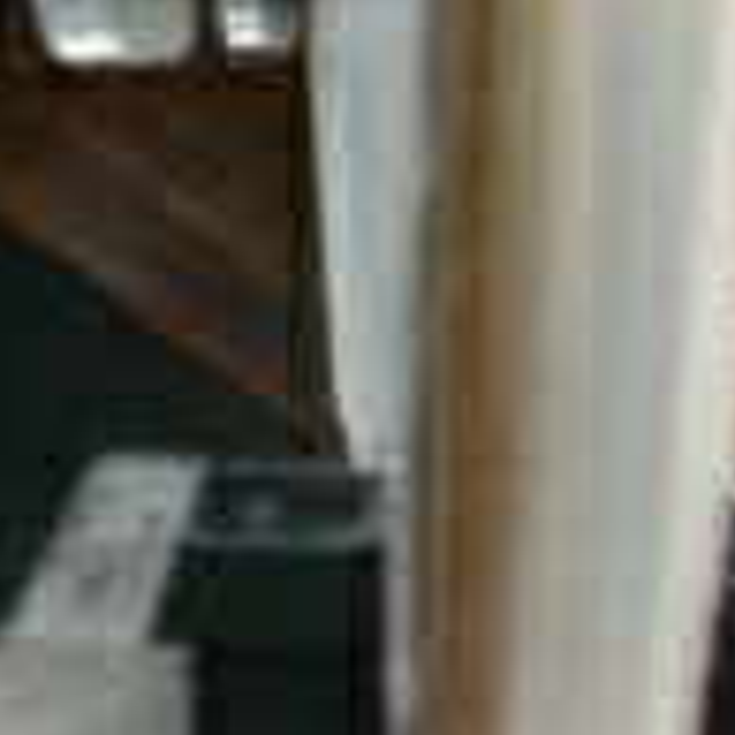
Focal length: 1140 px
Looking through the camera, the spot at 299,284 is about 0.36 metres away.
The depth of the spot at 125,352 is 0.53 metres.
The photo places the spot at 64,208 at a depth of 0.34 metres.
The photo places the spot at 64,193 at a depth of 0.34 metres.
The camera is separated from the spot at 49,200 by 0.34 metres.
